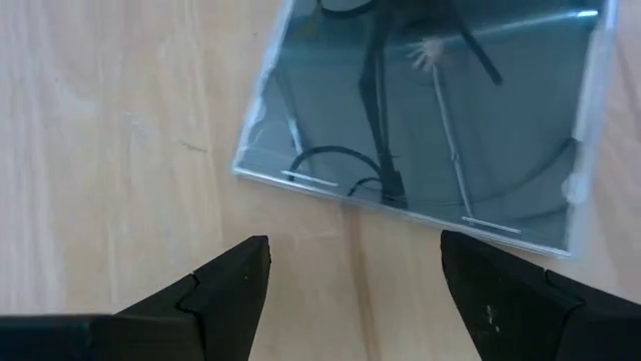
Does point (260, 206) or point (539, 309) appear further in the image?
point (260, 206)

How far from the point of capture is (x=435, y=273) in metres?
0.125

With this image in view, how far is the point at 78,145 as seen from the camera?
0.469ft

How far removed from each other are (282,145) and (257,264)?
5.9 cm

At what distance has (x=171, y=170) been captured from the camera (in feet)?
0.454

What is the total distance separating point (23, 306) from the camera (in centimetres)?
13.0

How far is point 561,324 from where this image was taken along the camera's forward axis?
0.059 metres

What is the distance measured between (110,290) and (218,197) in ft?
0.187

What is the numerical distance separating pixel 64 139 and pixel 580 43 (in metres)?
0.230

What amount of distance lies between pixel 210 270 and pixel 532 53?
15.1 centimetres

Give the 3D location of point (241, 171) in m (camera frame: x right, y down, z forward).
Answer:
(-0.034, -0.005, 0.136)

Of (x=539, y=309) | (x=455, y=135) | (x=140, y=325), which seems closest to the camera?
(x=140, y=325)

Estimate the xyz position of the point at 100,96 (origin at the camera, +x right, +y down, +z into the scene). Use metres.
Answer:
(-0.102, -0.040, 0.147)

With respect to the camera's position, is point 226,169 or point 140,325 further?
point 226,169

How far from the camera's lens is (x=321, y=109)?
137 millimetres

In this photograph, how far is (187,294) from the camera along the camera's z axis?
6.5 centimetres

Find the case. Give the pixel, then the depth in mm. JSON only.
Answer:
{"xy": [431, 110], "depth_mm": 133}

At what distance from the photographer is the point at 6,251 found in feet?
0.443
